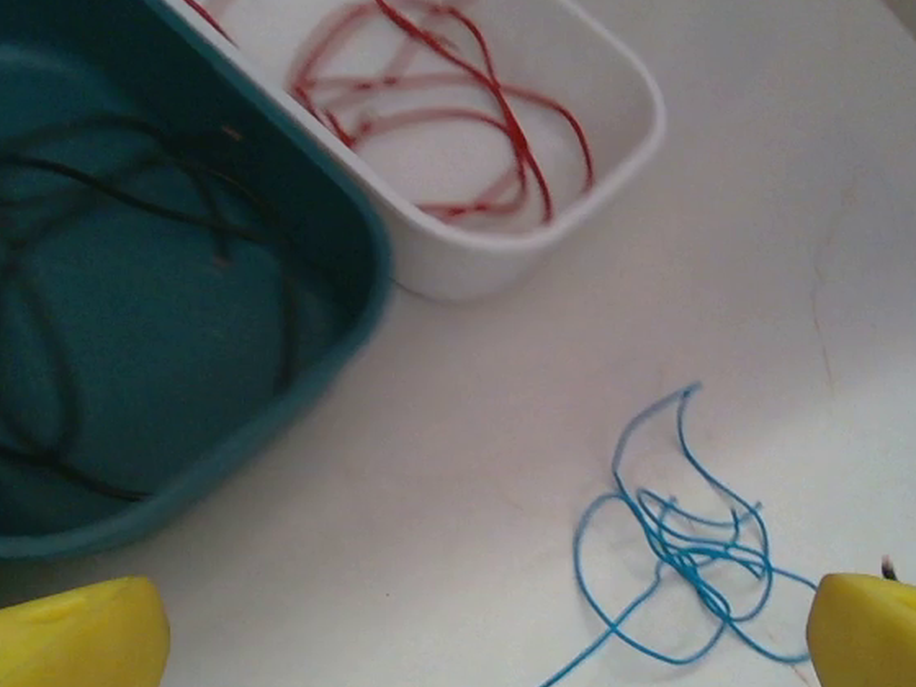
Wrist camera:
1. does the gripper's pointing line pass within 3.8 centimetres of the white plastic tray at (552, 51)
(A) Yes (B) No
(B) No
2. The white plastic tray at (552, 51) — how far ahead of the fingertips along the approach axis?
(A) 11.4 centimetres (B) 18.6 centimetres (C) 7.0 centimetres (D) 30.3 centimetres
(D) 30.3 centimetres
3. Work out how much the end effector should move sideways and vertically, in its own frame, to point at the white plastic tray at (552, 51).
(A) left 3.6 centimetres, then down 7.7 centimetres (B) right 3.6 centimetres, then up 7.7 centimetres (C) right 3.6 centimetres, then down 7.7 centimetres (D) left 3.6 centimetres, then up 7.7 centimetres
(B) right 3.6 centimetres, then up 7.7 centimetres
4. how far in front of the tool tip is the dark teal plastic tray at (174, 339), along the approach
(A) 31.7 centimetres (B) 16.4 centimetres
(B) 16.4 centimetres
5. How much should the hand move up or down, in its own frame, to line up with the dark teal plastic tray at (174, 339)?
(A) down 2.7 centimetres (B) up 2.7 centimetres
(A) down 2.7 centimetres
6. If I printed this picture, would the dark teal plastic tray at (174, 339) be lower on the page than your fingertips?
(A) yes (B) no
(B) no
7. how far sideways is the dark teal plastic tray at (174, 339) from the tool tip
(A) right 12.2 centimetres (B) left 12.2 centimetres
(B) left 12.2 centimetres
